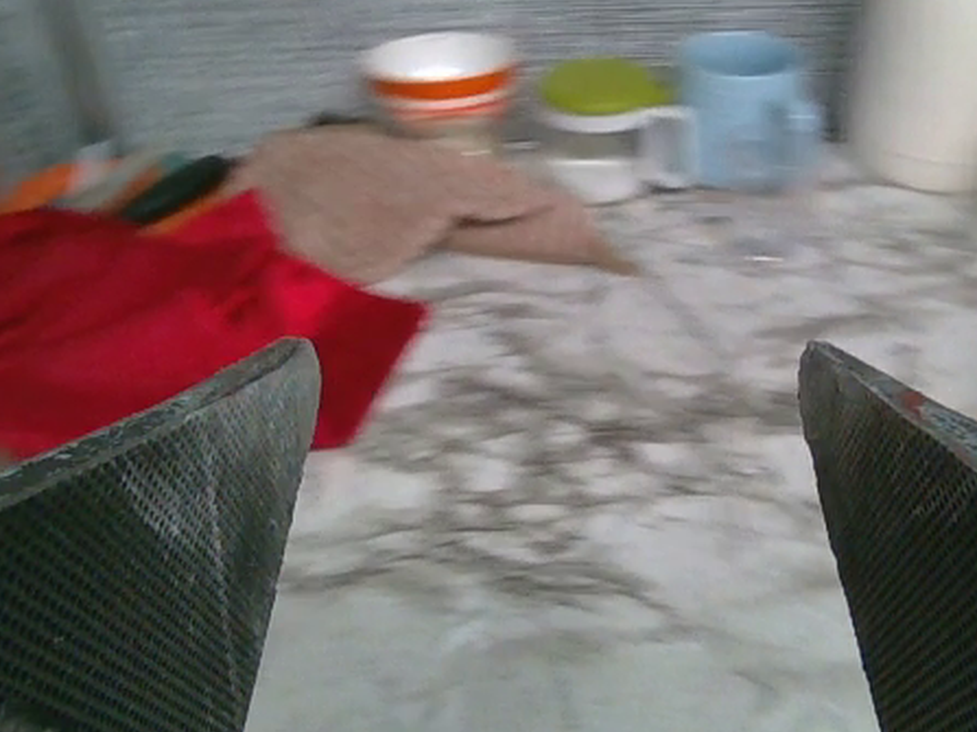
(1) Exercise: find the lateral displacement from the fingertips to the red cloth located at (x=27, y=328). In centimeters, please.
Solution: left by 29.3 cm
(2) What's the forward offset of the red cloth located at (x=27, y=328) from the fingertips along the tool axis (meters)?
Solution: 0.189 m
